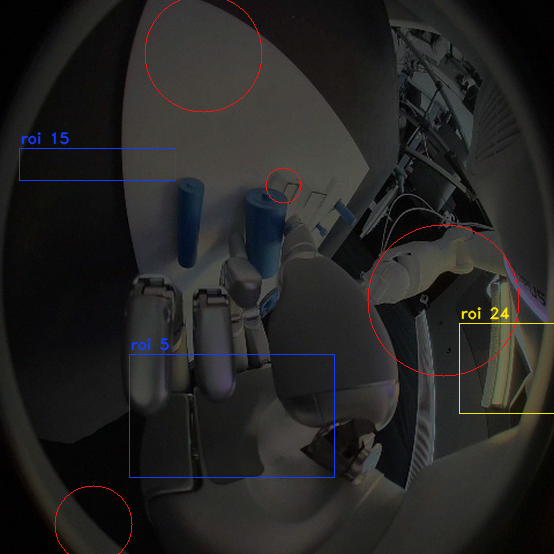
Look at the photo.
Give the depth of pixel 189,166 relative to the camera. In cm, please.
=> around 7.2 cm
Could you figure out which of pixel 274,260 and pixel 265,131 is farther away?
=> pixel 274,260
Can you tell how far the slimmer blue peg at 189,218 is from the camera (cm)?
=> around 7.8 cm
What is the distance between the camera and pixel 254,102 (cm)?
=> around 7.0 cm
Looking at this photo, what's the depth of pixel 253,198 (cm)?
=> around 10.7 cm
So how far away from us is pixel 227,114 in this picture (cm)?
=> around 6.6 cm
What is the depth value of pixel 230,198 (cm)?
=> around 10.8 cm
